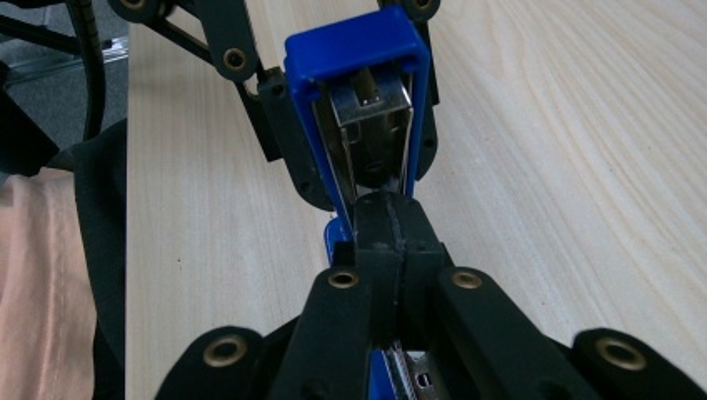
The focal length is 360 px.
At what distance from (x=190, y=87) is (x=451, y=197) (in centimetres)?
18.6

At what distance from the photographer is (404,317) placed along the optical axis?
0.078 m

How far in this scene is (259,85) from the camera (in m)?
0.094

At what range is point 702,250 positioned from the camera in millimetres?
171

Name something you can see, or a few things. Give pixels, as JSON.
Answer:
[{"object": "open magazine", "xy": [372, 132]}]

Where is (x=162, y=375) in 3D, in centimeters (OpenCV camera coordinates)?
(-9.0, 8.4, 17.0)

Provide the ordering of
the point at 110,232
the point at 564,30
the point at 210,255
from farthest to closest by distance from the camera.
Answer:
the point at 564,30
the point at 110,232
the point at 210,255

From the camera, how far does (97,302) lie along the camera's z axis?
0.208m

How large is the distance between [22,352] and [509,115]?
0.947 ft

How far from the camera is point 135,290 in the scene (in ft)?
0.620

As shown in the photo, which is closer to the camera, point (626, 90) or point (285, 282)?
point (285, 282)

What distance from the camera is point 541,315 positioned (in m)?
0.165

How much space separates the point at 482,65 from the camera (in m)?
0.230

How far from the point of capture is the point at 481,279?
72mm

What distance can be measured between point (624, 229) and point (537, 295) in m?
0.058

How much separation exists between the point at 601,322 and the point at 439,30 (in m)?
0.198

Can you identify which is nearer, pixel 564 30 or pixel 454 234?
pixel 454 234

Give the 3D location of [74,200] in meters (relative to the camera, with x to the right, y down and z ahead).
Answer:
(-0.183, 0.001, 0.236)
